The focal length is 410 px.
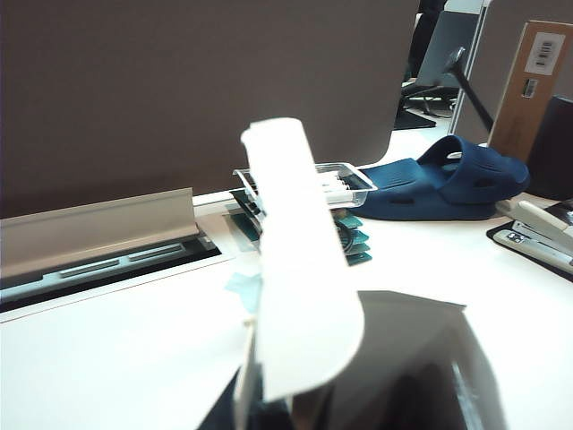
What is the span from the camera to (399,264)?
53.7 cm

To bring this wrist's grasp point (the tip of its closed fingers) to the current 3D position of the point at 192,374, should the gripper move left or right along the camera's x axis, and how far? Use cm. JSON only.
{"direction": "left", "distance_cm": 8.1}

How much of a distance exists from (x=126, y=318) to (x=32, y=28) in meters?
0.315

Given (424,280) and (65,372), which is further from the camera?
(424,280)

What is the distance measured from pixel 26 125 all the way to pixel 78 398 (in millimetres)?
305

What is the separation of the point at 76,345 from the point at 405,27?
2.166 ft

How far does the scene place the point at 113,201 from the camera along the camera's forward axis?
0.521m

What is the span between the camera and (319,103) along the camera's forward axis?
662mm

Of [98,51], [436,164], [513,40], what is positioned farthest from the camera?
[513,40]

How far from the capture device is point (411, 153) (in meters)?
0.932

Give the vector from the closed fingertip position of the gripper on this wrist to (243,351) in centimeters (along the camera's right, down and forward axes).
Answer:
(-3.9, 9.1, 29.2)

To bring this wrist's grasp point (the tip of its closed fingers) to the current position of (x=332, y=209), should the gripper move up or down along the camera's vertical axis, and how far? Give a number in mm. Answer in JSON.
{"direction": "up", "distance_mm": 47}

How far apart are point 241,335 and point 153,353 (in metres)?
0.082

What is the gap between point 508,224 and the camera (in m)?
0.652

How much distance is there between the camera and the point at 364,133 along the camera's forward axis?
2.461 ft

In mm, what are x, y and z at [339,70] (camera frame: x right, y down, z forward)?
(73, -234, 653)

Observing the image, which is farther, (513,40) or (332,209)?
(513,40)

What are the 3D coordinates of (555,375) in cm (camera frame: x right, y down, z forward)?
(25.0, 15.3, 38.9)

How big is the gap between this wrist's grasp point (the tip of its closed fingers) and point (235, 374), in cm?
29.4

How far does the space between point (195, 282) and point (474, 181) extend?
0.440 metres

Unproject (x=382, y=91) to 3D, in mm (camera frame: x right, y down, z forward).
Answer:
(158, -221, 725)

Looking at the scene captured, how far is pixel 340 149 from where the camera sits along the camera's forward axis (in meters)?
0.735

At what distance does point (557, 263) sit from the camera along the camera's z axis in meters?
0.551

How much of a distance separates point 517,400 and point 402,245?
0.256 m

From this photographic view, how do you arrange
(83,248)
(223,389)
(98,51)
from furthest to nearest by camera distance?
(83,248) > (98,51) > (223,389)

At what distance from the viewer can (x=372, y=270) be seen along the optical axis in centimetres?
52.2
